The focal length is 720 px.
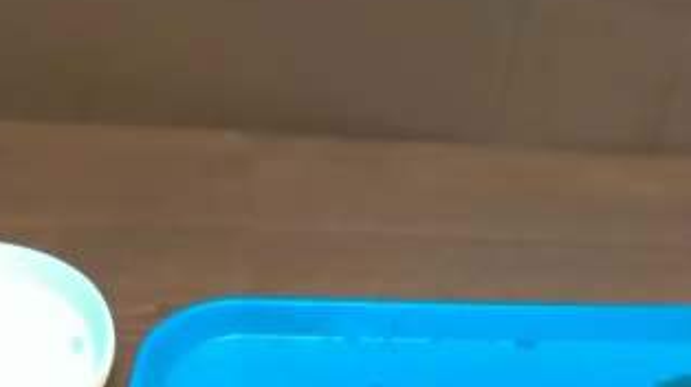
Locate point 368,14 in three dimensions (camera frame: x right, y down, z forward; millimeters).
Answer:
(18, -143, 579)

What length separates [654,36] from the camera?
0.589 m

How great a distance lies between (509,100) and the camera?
2.024 feet

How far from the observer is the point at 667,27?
0.587m

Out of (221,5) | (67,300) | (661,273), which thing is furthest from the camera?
(221,5)

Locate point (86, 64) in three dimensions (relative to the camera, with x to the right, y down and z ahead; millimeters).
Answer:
(-220, -109, 607)

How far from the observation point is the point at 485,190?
55.0 centimetres

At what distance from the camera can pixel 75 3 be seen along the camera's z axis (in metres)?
0.580

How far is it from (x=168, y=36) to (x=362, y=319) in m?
0.329

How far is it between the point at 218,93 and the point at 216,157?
73 mm

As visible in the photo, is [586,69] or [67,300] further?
[586,69]

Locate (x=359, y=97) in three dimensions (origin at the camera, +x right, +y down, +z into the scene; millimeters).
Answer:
(12, -81, 616)

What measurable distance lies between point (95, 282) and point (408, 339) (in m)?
0.183

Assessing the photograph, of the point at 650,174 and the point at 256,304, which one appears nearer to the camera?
the point at 256,304

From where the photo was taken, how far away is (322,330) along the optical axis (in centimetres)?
37.6

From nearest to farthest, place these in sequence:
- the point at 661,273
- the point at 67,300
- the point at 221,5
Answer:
the point at 67,300
the point at 661,273
the point at 221,5

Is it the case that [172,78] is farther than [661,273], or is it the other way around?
[172,78]

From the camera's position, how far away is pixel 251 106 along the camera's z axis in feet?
2.037

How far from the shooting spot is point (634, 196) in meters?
0.556

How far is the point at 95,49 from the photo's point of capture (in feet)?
1.968

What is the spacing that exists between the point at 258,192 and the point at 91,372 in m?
0.223

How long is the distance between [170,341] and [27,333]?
0.247 feet

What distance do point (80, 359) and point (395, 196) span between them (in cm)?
26.5
